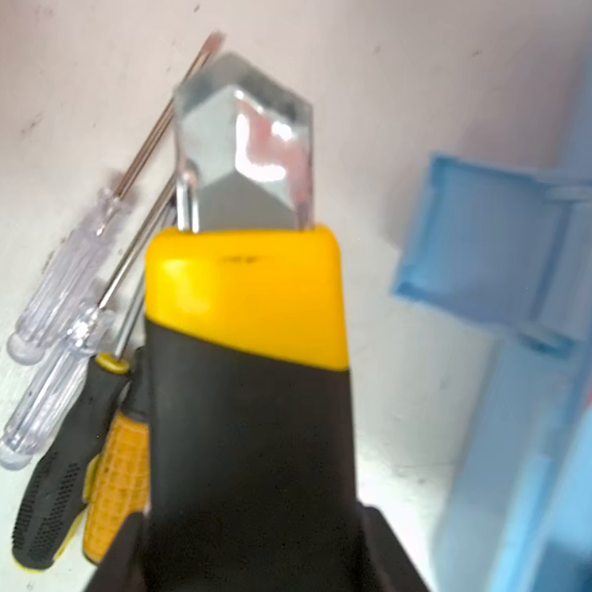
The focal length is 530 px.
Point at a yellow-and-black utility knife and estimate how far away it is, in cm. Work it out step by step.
Location: (247, 339)
Edge pixels: (148, 384), (349, 384)
Size in the image = 349 − 148 = 201 px
Physical size ≈ 3.0 cm
Depth = focal length × physical size / size in the image = 530 × 3.0 / 201 = 7.9 cm
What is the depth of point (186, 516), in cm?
7.8
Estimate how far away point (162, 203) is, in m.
0.22
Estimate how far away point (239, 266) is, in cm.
7.9
